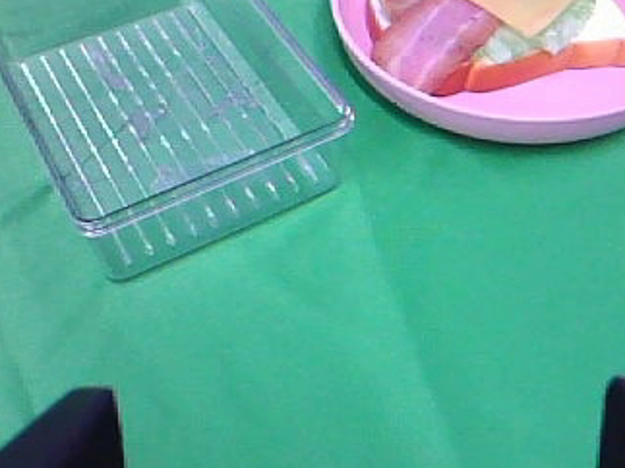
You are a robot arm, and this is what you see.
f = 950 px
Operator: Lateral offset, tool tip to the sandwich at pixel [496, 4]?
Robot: 8.0 centimeters right
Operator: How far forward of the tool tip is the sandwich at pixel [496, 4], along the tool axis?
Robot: roughly 40.9 centimeters
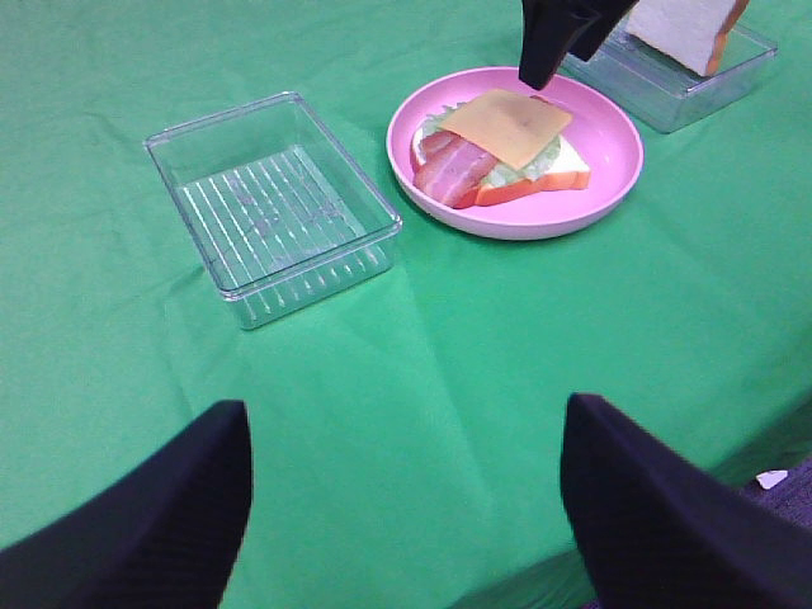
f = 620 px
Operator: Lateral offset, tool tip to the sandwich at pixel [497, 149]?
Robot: 8.2 centimeters right
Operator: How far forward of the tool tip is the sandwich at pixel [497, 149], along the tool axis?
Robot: roughly 40.9 centimeters
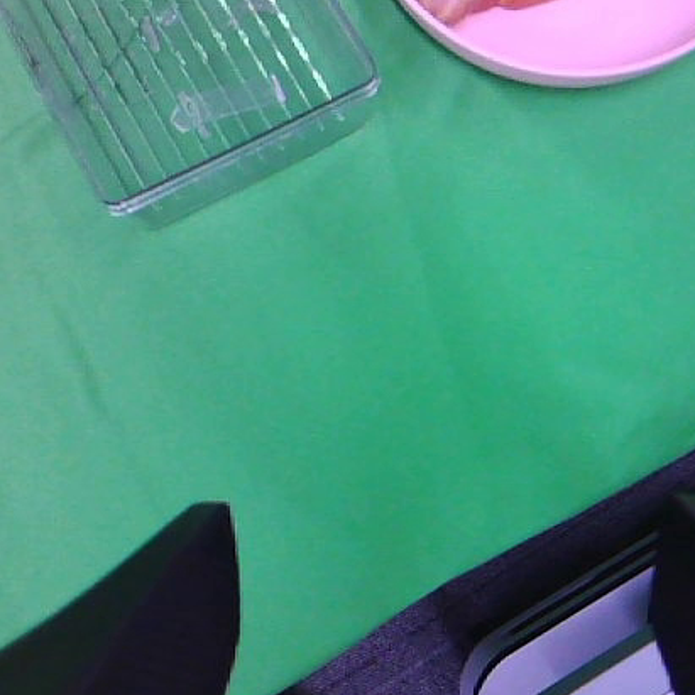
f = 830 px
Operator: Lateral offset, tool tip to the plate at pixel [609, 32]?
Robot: 9.1 centimeters right
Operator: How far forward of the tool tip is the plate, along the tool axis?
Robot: roughly 35.6 centimeters
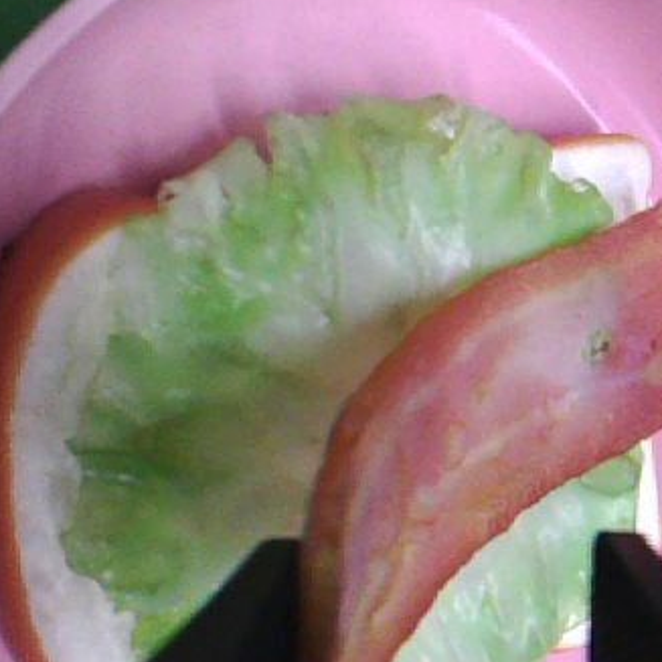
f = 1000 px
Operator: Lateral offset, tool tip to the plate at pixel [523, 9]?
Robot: 1.6 centimeters right
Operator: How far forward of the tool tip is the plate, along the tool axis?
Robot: roughly 10.0 centimeters
